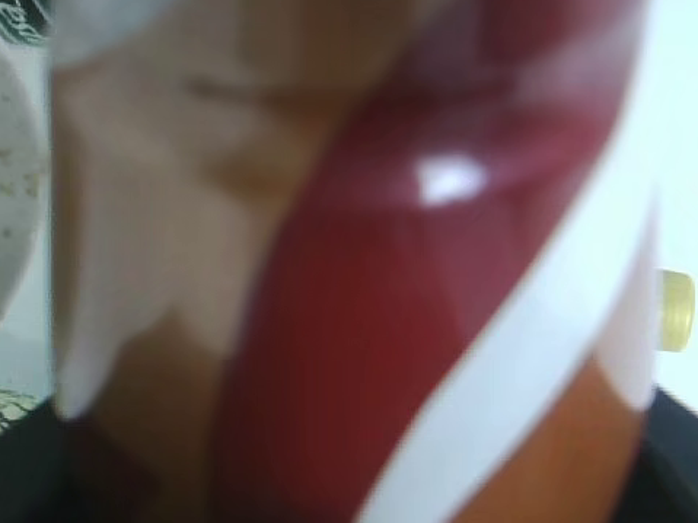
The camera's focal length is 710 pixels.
Query: Find how much deeper the spot at pixel x=6, y=347 is than the spot at pixel x=697, y=490 in this image. Reply in plain English.
Result: Measured from the camera, the spot at pixel x=6, y=347 sits behind the spot at pixel x=697, y=490 by 6.6 inches.
Query: depth of the spot at pixel x=32, y=185
Reply in plain English.
Result: As far as I can tell, the spot at pixel x=32, y=185 is 5.9 inches from the camera.
Query: Checking: how far is the spot at pixel x=687, y=299 from my camera right now? Reply in plain English.
Result: Relative to the camera, the spot at pixel x=687, y=299 sits at a depth of 10.3 inches.
Query: What's the camera depth reading for the spot at pixel x=620, y=480? Reply in plain English.
Result: The z-distance from the camera to the spot at pixel x=620, y=480 is 3.1 inches.
Query: What is the distance between the camera and the spot at pixel x=88, y=474? Reply in plain English.
Result: The depth of the spot at pixel x=88, y=474 is 3.0 inches.
